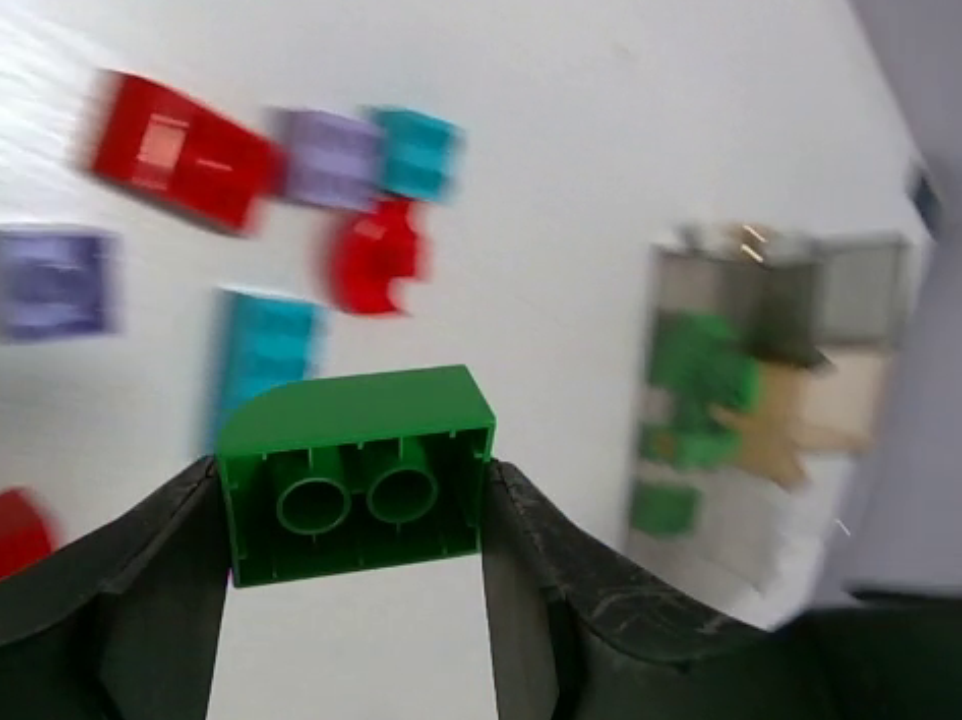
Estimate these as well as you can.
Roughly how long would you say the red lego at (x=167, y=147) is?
5.6 centimetres.
